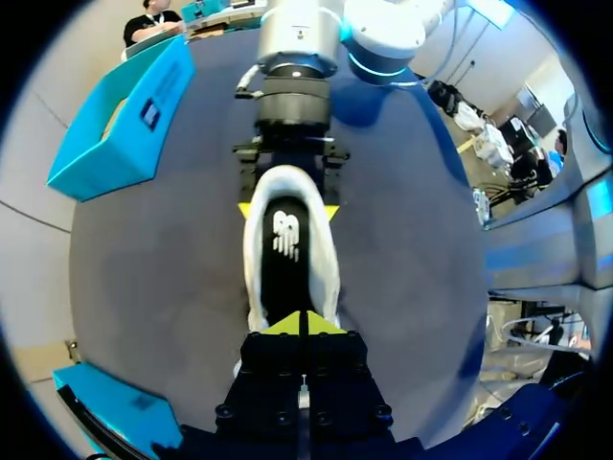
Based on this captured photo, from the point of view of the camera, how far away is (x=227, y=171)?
29.8 cm

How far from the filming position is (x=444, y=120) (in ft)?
4.604

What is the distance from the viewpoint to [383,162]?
31.9 cm

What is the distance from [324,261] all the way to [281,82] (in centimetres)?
18.5

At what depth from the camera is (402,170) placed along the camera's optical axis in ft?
1.046

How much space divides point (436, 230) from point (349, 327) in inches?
8.65

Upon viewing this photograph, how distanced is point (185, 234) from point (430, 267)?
395 mm

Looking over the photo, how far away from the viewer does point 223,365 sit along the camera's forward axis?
0.235m

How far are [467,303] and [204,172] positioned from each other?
0.531 meters

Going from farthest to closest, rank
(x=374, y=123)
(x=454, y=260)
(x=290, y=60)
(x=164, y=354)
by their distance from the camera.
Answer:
(x=374, y=123), (x=454, y=260), (x=164, y=354), (x=290, y=60)

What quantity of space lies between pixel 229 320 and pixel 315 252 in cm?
15.8

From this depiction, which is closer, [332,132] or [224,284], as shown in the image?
[224,284]

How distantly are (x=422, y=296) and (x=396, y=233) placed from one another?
11.3 cm

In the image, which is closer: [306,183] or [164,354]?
[306,183]

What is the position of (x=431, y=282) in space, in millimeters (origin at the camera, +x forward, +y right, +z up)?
(281, 208, -78)

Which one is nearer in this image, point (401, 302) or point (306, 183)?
point (306, 183)

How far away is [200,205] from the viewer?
28.3cm

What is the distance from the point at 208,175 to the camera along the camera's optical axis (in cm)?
29.4

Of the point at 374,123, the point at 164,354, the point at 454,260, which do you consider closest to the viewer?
the point at 164,354

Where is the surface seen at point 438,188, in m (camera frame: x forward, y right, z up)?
(0.318, 0.253, 0.088)

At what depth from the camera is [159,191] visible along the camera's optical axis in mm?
284

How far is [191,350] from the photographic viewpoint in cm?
23.5

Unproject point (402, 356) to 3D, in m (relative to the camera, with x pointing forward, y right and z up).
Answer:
(0.253, 0.156, -0.195)
